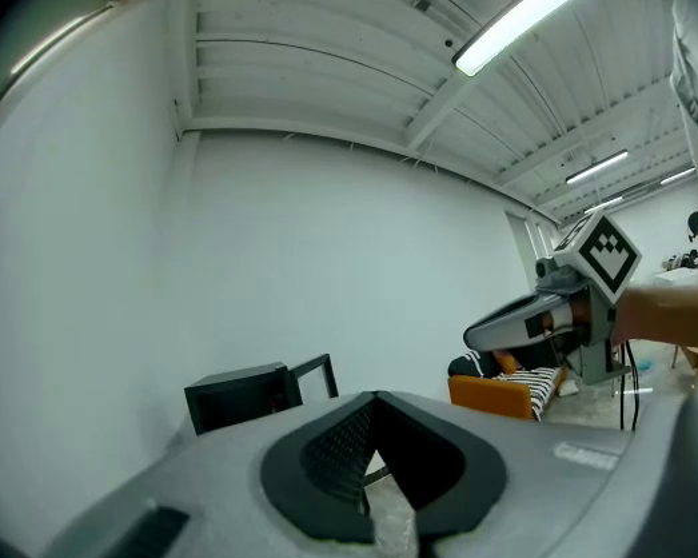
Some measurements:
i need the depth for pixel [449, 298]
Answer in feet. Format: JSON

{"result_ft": 5.5}

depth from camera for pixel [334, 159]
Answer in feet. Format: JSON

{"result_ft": 5.3}

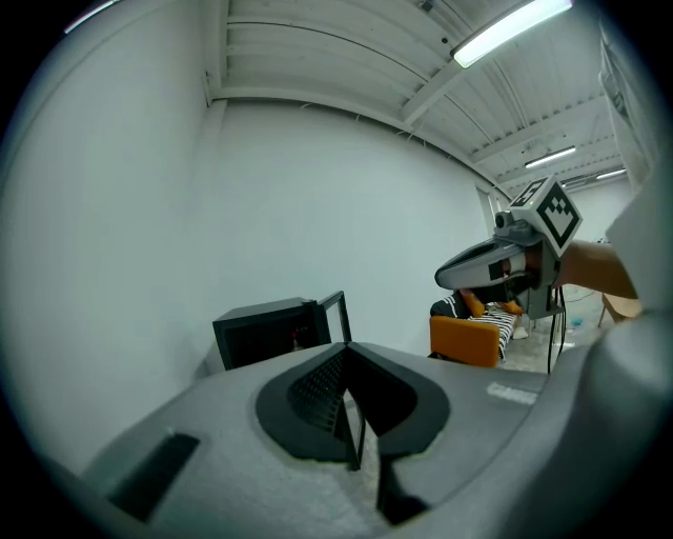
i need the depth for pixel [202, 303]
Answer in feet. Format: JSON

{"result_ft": 2.4}

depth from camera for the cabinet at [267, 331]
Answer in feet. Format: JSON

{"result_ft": 2.6}

